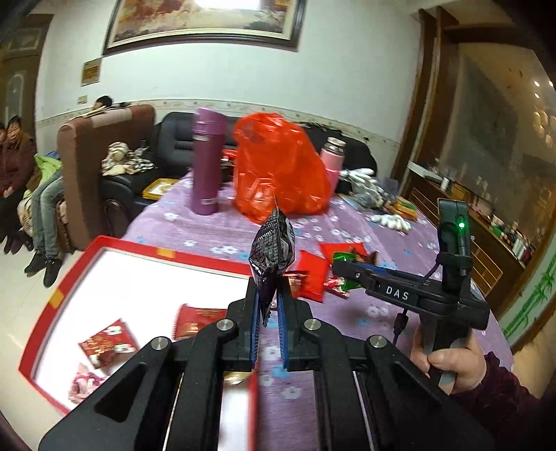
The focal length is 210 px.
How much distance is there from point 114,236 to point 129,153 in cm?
58.2

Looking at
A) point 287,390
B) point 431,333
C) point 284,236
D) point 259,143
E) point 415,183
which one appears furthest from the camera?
point 415,183

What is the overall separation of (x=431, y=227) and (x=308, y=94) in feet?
4.949

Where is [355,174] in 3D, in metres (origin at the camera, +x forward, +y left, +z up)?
(0.696, -0.312, 0.187)

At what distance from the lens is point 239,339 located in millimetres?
74

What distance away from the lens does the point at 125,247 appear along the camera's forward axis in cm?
28.2

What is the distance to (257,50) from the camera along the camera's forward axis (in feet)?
4.380

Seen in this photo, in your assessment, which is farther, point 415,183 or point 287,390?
point 415,183

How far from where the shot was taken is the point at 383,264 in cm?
40.9

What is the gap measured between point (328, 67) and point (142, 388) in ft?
6.750

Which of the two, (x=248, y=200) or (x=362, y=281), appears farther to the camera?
(x=248, y=200)

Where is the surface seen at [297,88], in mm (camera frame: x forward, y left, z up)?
(1532, -255, 1184)

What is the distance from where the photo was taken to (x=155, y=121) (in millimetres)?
1601

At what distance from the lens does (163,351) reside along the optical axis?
2.36 inches

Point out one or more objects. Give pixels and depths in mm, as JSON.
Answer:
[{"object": "dark packet", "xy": [273, 255], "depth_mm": 96}, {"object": "red box", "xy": [139, 247], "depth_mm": 283}, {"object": "red plastic bag", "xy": [278, 167], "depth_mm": 443}]

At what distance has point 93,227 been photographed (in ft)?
3.574

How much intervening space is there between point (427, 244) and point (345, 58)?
5.773 feet

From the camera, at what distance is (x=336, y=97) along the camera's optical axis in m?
1.561
